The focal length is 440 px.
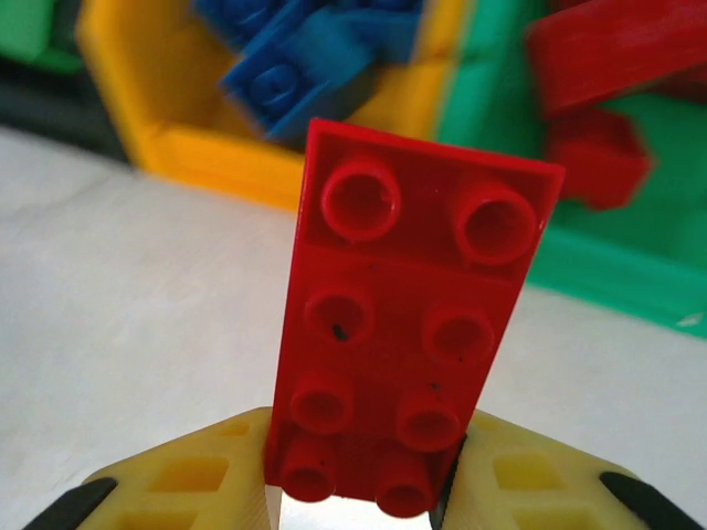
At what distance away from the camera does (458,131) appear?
0.414 feet

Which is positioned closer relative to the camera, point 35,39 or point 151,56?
point 151,56

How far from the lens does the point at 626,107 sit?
184mm

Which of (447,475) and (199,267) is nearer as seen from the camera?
(447,475)

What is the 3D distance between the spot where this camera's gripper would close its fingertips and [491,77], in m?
0.101

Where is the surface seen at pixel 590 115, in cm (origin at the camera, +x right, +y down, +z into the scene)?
(9.6, -6.0, 17.1)

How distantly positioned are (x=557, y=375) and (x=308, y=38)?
0.590ft

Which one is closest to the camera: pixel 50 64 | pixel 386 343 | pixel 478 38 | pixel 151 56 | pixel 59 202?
pixel 386 343

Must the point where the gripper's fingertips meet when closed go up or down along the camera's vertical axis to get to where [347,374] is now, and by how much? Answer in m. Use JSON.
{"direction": "up", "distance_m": 0.018}

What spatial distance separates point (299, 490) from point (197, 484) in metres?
0.017

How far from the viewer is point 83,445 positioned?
0.234 m

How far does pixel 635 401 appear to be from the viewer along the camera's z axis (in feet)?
0.610

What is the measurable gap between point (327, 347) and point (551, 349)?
160 mm

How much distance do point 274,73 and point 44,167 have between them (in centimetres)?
15.9

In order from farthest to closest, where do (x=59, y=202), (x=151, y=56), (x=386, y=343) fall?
(x=59, y=202) → (x=151, y=56) → (x=386, y=343)

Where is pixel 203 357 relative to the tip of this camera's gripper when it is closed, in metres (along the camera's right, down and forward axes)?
(-0.076, 0.012, 0.129)

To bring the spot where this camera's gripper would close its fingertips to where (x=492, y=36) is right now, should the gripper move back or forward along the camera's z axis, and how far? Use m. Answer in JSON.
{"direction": "forward", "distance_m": 0.028}

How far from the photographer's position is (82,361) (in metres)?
0.235

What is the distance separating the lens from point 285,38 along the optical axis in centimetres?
17.1

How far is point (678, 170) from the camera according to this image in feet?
0.593

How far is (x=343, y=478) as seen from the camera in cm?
7.5

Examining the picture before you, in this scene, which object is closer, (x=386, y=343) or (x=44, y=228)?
(x=386, y=343)

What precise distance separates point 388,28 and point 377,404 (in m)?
0.152

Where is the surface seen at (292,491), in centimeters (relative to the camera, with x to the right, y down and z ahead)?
(-0.9, 3.8, 7.2)

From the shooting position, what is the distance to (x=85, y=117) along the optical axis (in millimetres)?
185

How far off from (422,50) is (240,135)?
11.4 cm

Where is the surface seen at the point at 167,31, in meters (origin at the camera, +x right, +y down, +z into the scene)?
(-0.070, -0.091, 0.167)
